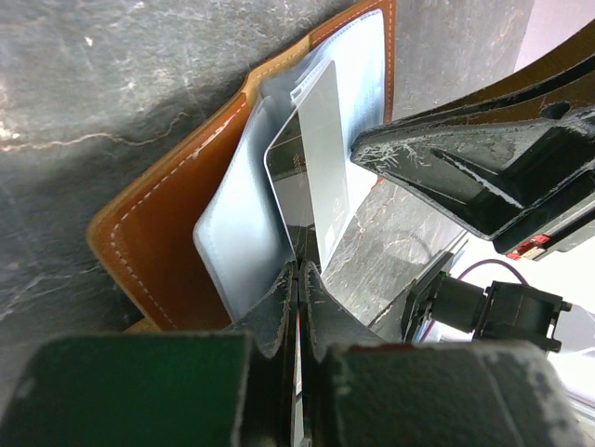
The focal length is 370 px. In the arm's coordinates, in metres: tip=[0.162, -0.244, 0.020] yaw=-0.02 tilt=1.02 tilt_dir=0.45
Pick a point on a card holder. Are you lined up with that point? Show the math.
Card holder: at (139, 237)
Going straight down, the gripper lands at: (268, 261)
Error right in the image: about -0.057 m
Error up in the image: about 0.039 m
Image right, in the arm's axes = (cos(yaw), sin(yaw)) = (cos(-0.02), sin(-0.02)) = (1.000, -0.020)
Image up, in the arm's axes = (-sin(yaw), cos(yaw)) = (0.020, 1.000)
Move = error right * image right + error up * image up = -0.057 * (1.000, -0.020) + 0.039 * (0.020, 1.000) = (-0.056, 0.040) m
New position = tip + move = (0.162, -0.244) + (-0.056, 0.040) = (0.106, -0.204) m
Length of the move = sqrt((-0.056)^2 + 0.040^2) = 0.069 m
Lined up (within 0.02 m)? 0.069 >= 0.02, so no
